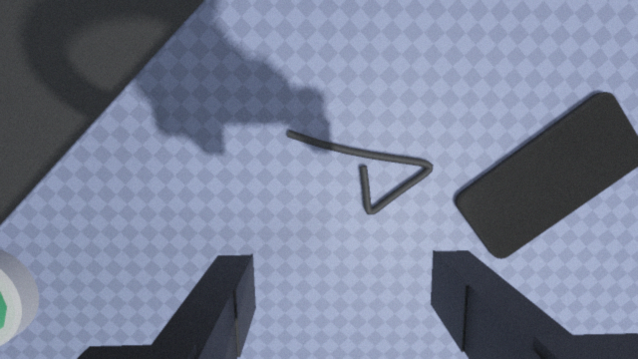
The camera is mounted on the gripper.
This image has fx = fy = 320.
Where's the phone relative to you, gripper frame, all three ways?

18.3 centimetres to the right, 1.8 centimetres up, 14.3 centimetres forward

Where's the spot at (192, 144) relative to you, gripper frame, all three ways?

11.1 centimetres to the left, 4.4 centimetres up, 15.1 centimetres forward

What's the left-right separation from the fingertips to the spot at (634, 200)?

26.5 centimetres to the right

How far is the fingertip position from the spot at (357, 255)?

Roughly 16.4 centimetres

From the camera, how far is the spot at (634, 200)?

Roughly 27.8 centimetres

